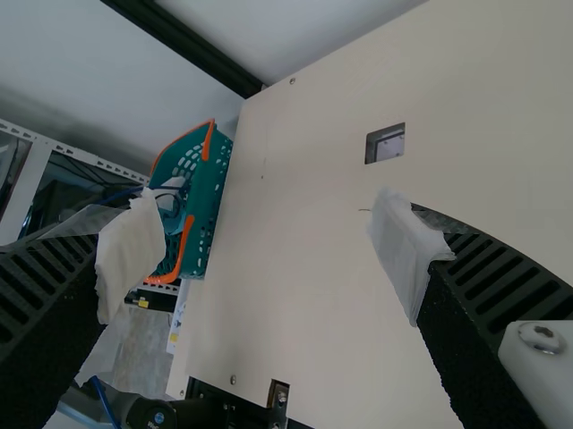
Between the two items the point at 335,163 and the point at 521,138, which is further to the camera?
the point at 335,163

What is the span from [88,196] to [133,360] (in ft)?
5.192

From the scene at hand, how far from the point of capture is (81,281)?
76 mm

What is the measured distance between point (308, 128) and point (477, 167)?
0.994ft

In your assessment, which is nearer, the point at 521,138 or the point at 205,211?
the point at 521,138

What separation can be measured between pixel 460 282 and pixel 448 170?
37.1 centimetres

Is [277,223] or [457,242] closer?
[457,242]

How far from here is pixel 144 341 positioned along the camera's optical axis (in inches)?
92.31

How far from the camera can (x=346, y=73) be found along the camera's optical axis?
23.14 inches

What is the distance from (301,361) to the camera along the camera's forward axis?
0.478m

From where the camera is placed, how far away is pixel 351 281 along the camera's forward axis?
0.459 meters

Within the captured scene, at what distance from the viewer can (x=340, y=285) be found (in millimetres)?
469

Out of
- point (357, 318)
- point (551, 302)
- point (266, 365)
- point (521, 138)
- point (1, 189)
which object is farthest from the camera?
point (1, 189)

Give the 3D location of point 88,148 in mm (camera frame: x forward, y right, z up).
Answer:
(1336, -762, 250)

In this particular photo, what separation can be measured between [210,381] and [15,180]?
0.908m

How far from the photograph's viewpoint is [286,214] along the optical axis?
0.588m

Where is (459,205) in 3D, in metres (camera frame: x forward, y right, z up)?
(0.387, 0.191, 0.010)

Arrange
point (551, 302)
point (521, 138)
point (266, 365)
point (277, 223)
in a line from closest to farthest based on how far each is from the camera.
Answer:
point (551, 302), point (521, 138), point (266, 365), point (277, 223)

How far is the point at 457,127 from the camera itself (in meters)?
0.416

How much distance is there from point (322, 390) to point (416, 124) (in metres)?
0.362

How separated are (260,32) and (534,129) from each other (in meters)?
0.521

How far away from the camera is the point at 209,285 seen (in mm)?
689

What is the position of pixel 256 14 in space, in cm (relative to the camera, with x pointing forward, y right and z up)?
(64.3, -5.7, 36.8)
